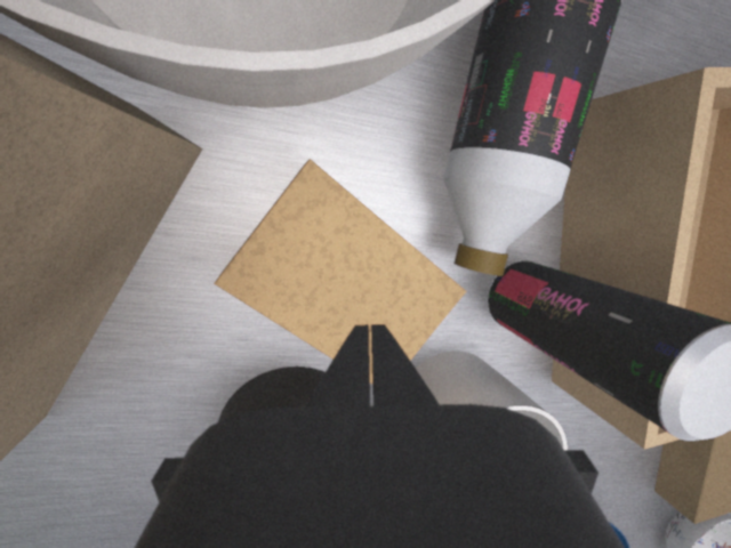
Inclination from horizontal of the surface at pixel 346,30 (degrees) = 0°
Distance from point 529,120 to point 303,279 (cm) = 14 centimeters
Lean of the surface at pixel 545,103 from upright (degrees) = 75°
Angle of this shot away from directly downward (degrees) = 19°
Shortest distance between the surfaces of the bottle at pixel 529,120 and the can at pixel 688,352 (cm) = 2 centimeters
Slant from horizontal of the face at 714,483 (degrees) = 0°
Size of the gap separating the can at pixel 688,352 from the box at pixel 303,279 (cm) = 4 centimeters
